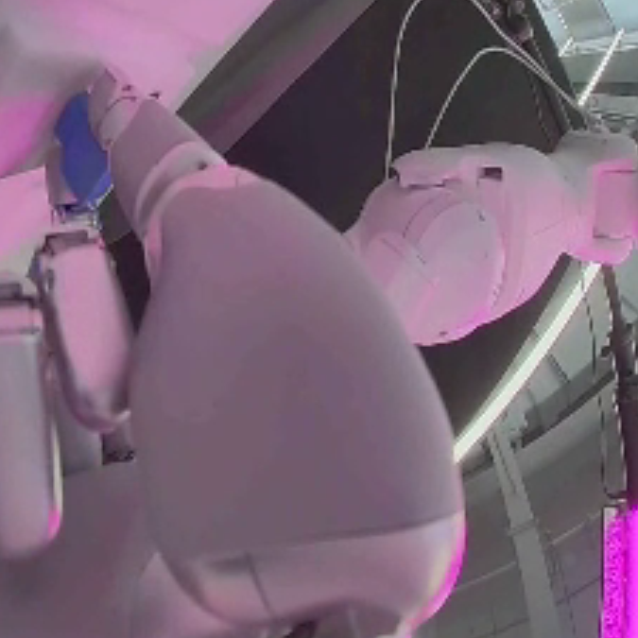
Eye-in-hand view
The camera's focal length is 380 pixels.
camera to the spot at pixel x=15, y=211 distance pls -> roughly 13.9 cm
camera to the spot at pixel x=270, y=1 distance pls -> roughly 18.5 cm
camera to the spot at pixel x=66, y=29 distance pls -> roughly 7.4 cm
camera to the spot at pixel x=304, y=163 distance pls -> roughly 67.2 cm
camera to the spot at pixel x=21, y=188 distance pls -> roughly 12.7 cm
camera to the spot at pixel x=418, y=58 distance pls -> roughly 63.6 cm
